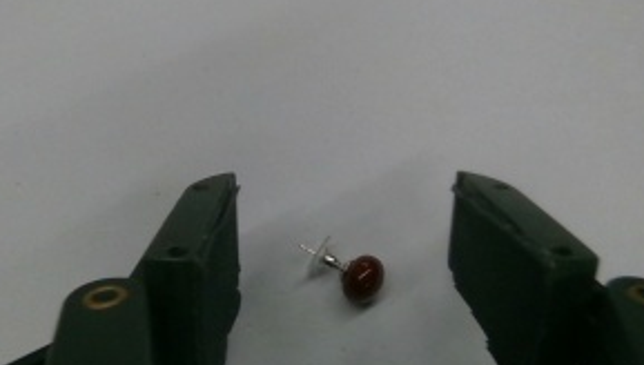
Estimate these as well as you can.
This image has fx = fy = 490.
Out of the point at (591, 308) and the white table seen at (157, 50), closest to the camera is the point at (591, 308).
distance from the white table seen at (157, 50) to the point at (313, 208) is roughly 2.8 inches
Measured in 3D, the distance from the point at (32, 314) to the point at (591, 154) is 6.0 inches.
